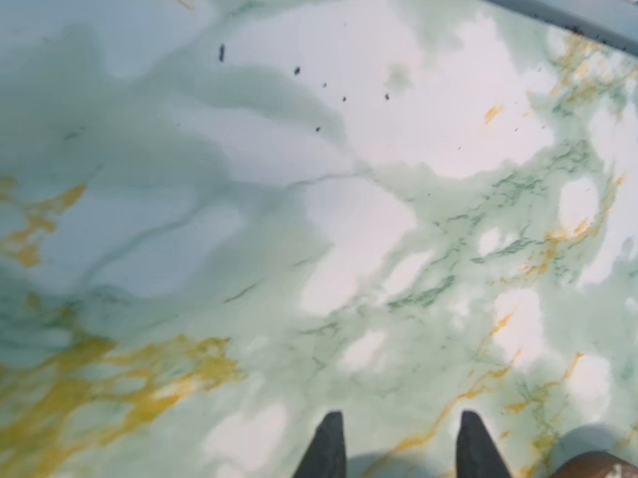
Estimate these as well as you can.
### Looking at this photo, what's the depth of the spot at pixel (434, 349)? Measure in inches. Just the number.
6.2

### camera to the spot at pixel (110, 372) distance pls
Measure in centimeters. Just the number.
12.0

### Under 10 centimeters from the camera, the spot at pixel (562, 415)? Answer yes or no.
no

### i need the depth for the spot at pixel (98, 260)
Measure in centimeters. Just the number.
11.6

